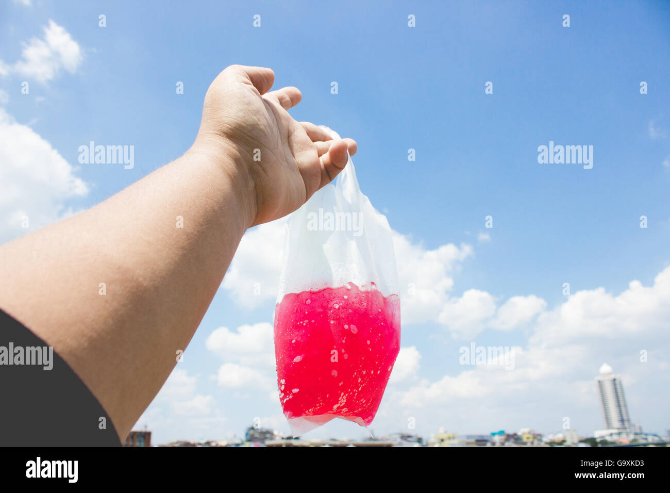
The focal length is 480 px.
(1) How wide do my fingers need to spread to hold the clear plastic bag at <335, 308> (mm)? Number only.
Solution: 105
(2) How far away does the clear plastic bag at <335, 308> sit from the point where this was shot (mm)? Number only.
Solution: 401
